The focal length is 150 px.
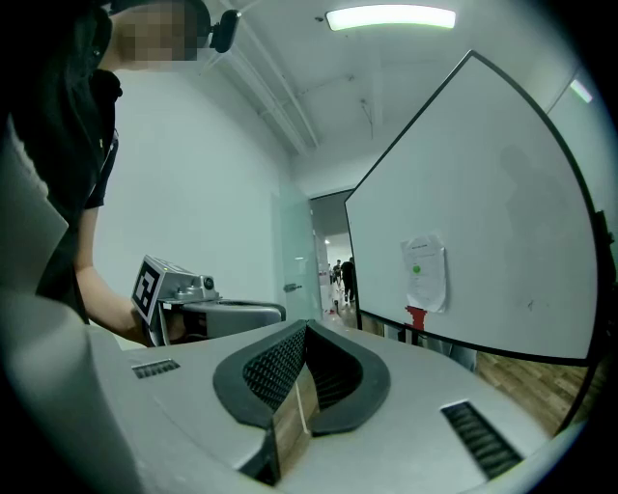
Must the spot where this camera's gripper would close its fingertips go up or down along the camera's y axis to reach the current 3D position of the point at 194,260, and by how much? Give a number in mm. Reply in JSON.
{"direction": "down", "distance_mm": 48}

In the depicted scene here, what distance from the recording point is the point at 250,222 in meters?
1.36

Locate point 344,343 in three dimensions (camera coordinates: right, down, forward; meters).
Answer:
(0.020, 0.056, 0.074)

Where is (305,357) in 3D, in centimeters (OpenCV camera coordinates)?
(-0.3, 8.6, 9.6)

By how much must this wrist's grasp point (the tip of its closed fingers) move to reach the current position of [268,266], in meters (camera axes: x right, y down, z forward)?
(-0.417, 0.168, 1.375)

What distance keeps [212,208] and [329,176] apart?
1.84 m

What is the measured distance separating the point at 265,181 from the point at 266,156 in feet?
1.57

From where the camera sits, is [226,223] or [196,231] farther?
[226,223]

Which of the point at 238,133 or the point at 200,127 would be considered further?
the point at 238,133

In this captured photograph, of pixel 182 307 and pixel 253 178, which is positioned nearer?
pixel 182 307

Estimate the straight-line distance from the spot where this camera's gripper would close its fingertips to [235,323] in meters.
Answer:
0.07

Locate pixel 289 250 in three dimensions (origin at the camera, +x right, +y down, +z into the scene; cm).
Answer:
(-21.5, 5.0, 152.9)

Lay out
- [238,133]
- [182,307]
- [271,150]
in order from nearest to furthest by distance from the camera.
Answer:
[182,307], [238,133], [271,150]

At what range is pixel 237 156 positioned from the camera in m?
1.29

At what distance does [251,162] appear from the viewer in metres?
1.51

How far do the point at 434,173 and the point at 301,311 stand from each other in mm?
1556

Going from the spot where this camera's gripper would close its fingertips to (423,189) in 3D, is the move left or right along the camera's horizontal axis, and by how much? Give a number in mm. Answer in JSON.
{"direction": "right", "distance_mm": 445}

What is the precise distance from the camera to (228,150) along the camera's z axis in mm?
1185

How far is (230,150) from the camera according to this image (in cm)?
120.8

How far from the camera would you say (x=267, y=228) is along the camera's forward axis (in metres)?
1.59

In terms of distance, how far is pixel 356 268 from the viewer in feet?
3.38

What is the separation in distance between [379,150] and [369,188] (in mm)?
1838

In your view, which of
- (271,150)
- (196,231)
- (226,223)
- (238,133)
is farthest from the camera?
(271,150)

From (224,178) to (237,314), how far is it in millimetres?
1384

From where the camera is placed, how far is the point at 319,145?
7.913 feet

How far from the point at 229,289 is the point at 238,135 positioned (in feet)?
5.36

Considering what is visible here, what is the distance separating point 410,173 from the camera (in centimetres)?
50.2
